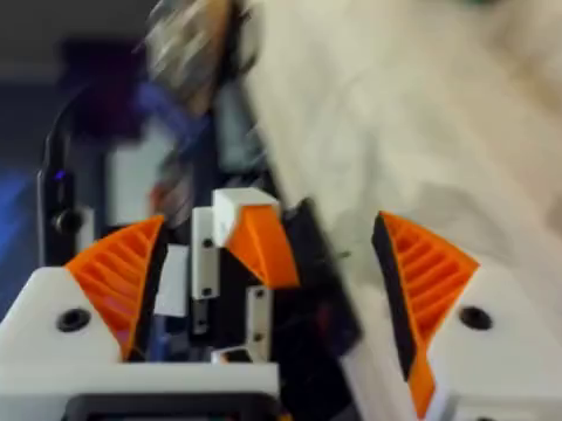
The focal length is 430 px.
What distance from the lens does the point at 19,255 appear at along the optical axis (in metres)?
2.185

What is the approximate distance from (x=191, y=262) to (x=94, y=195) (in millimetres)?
2328

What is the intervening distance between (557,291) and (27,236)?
2494 millimetres

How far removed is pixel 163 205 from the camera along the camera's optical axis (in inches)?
89.95

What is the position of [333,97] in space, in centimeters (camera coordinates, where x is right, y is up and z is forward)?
(6.2, 13.5, 51.1)

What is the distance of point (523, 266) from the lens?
293mm

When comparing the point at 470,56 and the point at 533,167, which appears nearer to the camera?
the point at 533,167

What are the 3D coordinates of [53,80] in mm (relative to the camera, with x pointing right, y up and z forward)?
(-1514, 869, 2774)

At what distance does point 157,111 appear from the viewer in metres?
1.088

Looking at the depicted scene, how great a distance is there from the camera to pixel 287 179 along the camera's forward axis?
643 millimetres

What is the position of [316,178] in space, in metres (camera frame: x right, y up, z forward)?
(0.046, 0.042, 0.559)

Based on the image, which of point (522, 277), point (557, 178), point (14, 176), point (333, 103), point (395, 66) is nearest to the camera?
point (557, 178)

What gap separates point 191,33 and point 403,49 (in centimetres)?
110.3

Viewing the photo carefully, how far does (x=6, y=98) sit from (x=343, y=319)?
2.887 meters

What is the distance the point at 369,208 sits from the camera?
17.88 inches

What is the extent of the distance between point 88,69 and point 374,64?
1.592m

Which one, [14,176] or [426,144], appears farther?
[14,176]

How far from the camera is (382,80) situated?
0.424m

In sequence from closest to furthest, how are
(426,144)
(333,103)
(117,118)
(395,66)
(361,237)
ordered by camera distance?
(426,144)
(395,66)
(361,237)
(333,103)
(117,118)

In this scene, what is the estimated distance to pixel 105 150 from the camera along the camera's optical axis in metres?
2.609

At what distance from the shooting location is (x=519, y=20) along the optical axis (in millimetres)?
285

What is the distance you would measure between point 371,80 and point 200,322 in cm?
28.8
